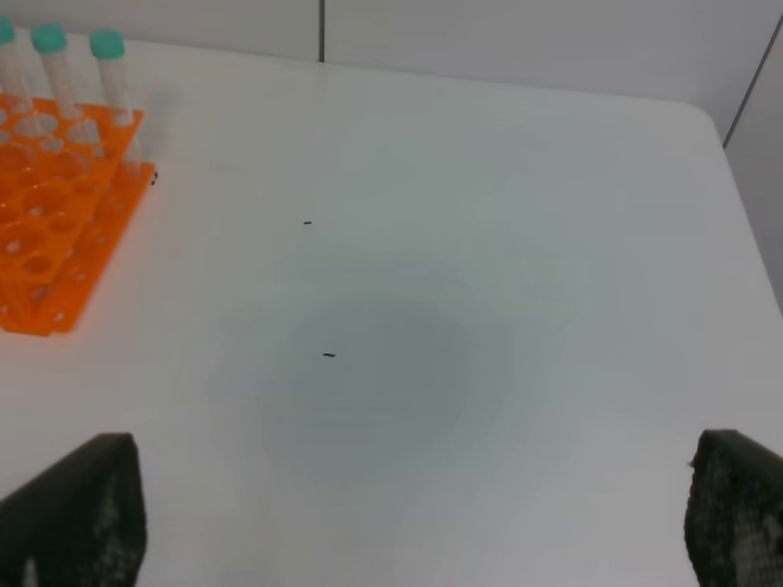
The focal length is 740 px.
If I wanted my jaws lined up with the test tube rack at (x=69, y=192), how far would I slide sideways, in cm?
Left 19.7 cm.
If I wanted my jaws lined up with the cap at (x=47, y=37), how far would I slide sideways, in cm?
Left 20.4 cm.
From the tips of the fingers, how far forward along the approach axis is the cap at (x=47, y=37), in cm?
Around 39.6 cm.
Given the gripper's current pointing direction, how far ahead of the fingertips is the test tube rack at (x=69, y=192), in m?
Around 0.371 m.
